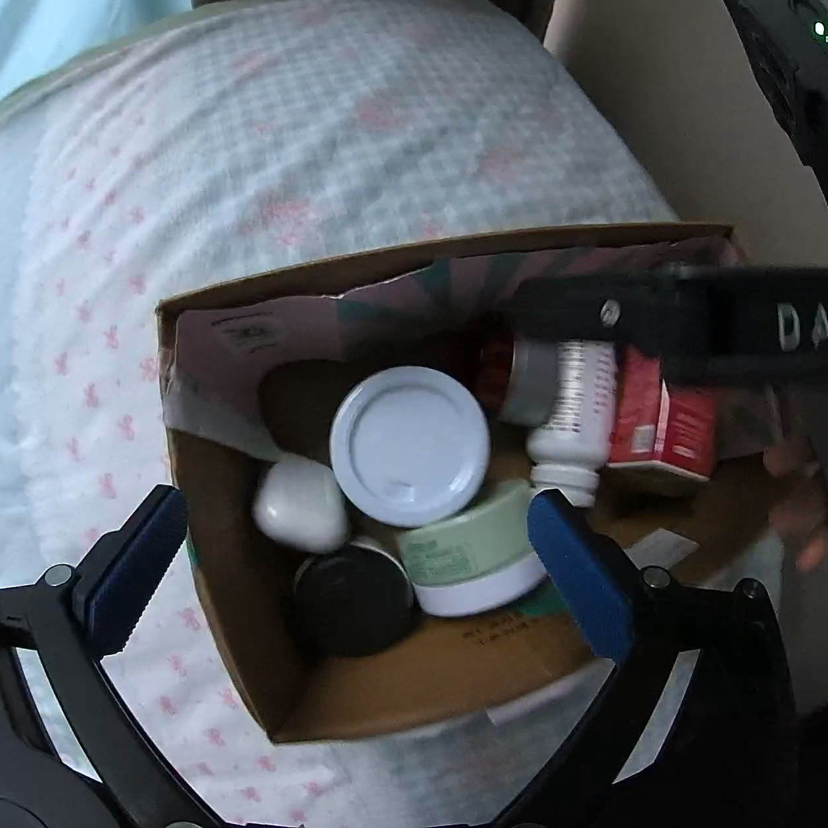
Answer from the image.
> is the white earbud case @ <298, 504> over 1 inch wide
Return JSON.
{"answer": true}
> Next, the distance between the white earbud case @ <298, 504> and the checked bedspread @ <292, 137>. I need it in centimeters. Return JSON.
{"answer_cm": 26.0}
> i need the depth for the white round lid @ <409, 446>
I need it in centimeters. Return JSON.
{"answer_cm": 16.7}
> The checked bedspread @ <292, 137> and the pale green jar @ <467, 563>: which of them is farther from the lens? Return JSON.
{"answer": "checked bedspread"}
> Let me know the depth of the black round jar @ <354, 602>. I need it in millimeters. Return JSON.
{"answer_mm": 157}
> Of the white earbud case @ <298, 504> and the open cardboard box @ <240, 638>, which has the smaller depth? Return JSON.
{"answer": "open cardboard box"}
